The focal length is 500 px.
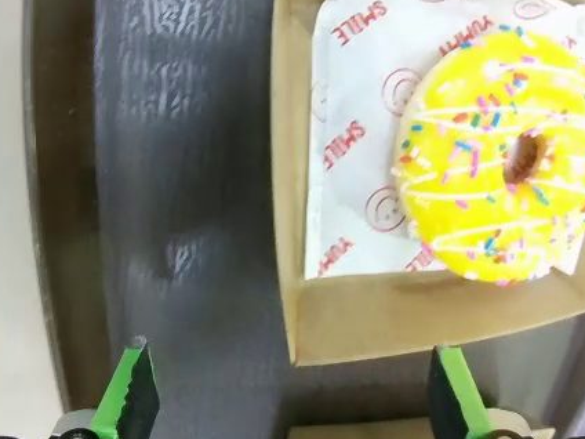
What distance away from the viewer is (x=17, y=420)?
17.31 inches

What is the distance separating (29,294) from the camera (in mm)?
397

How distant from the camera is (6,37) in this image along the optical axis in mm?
323

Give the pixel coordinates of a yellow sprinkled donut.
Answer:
(505, 176)

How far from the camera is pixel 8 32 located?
1.057 ft

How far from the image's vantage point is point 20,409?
0.44 meters
